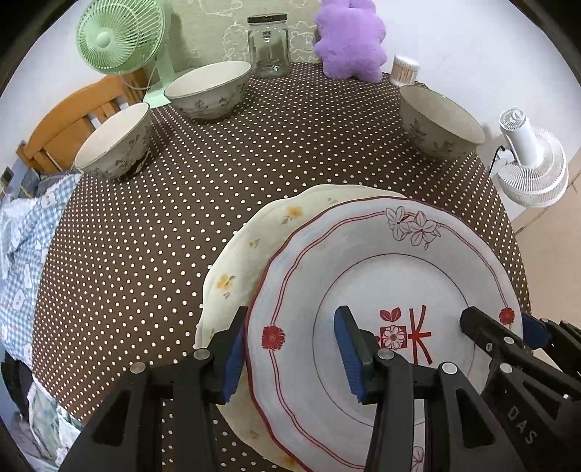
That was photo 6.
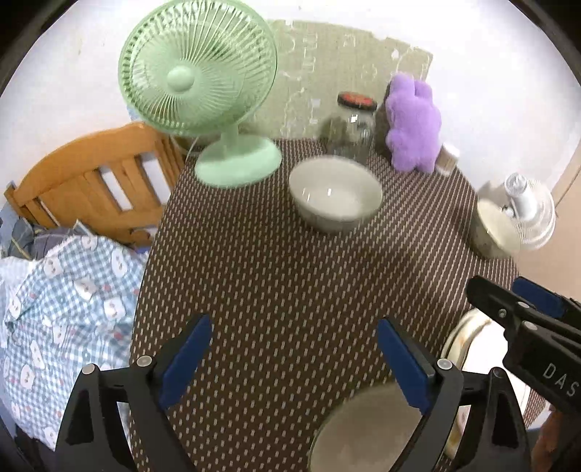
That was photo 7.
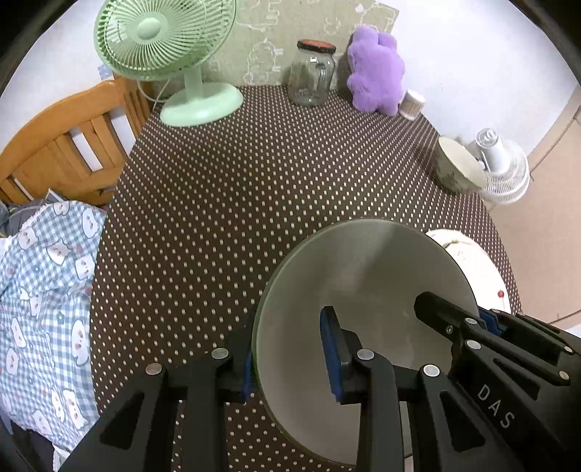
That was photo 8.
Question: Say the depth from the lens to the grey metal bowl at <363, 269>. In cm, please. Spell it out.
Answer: Twelve centimetres

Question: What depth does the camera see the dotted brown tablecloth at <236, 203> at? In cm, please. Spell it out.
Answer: Twenty-six centimetres

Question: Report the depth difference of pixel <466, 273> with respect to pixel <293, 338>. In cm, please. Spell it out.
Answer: Thirteen centimetres

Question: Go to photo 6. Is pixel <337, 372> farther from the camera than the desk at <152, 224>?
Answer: No

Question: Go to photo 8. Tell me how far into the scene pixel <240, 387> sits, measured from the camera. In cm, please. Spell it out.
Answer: Six centimetres

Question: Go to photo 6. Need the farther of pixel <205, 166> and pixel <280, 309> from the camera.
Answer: Pixel <205, 166>

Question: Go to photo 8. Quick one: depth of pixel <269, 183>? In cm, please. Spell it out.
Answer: Twenty-eight centimetres

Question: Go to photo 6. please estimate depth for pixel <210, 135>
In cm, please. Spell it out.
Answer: Twenty-six centimetres

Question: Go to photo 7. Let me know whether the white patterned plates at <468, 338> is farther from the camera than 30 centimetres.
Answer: No

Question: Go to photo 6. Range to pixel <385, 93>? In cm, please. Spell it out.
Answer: Thirty-one centimetres

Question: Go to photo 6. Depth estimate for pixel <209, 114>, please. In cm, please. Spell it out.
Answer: Twenty-four centimetres

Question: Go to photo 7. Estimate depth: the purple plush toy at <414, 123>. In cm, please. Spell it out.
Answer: Thirty-four centimetres

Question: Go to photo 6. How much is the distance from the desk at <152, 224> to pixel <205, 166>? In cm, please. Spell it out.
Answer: Nine centimetres

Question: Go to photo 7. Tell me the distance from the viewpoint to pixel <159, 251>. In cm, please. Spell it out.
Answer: Twenty-nine centimetres

